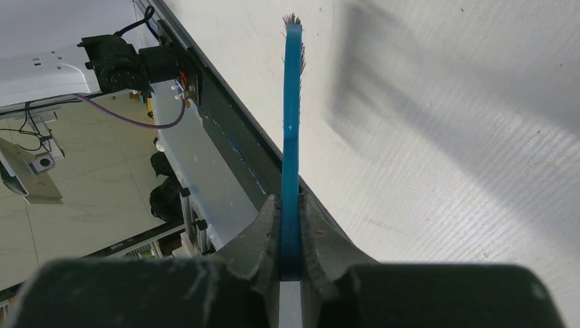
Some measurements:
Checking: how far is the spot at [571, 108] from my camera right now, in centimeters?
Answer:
About 14.0 centimeters.
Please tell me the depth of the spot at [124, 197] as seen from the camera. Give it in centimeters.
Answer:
About 284.3 centimeters.
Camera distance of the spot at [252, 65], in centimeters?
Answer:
About 37.1 centimeters.
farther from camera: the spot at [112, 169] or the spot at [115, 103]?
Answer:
The spot at [115, 103].
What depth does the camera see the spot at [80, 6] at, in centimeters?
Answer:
About 72.0 centimeters.
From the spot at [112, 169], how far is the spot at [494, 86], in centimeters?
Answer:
About 329.2 centimeters.
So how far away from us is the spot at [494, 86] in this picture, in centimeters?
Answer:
About 16.3 centimeters.
